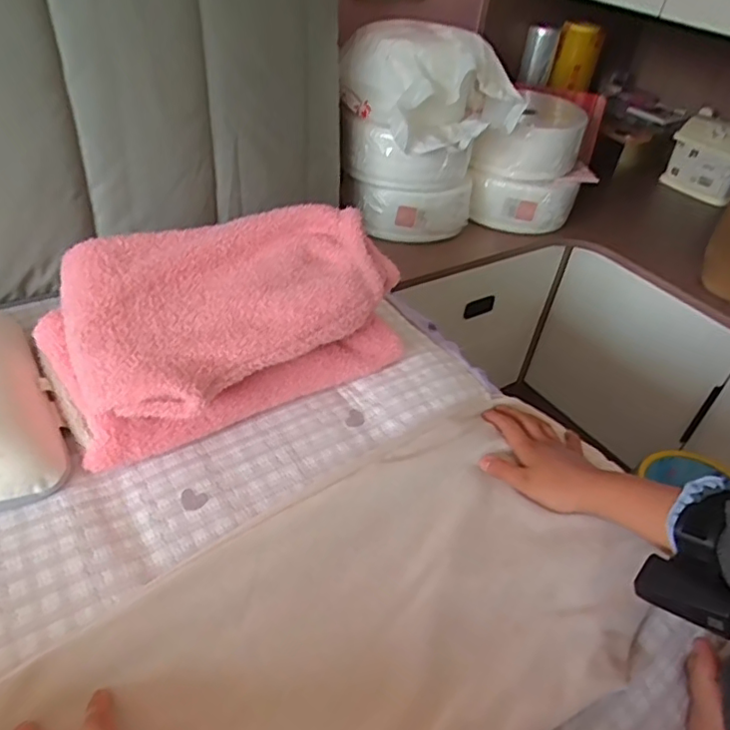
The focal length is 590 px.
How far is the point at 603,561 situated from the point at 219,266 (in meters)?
0.484

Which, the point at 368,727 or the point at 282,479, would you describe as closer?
the point at 368,727

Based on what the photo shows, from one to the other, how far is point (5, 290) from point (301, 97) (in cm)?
48.7

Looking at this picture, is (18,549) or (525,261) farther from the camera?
(525,261)

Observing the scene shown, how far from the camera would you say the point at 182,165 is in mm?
752

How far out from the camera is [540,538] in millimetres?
551

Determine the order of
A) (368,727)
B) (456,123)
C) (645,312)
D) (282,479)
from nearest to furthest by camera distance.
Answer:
(368,727) → (282,479) → (456,123) → (645,312)

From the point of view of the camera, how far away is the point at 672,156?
5.153ft

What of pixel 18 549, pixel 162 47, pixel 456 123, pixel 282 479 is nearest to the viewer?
pixel 18 549

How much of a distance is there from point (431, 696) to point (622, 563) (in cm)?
21.1

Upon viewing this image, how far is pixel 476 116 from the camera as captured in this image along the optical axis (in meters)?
1.117

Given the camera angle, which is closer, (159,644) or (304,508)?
(159,644)

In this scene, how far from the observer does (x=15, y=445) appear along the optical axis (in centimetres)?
53.0

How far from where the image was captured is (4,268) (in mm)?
703

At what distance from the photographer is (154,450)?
57.0cm

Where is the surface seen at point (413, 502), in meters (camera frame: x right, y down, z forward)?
(0.045, 0.128, 0.551)

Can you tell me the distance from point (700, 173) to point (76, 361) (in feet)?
5.042

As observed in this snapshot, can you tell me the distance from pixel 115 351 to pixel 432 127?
702 mm

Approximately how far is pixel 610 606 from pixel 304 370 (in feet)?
1.204

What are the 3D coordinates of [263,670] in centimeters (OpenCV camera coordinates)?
(-7.6, 22.9, 44.2)

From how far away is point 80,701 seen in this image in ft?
1.355

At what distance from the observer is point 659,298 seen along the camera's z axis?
1157 millimetres

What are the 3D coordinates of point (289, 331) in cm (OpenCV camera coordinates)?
(-7.4, -3.3, 58.1)
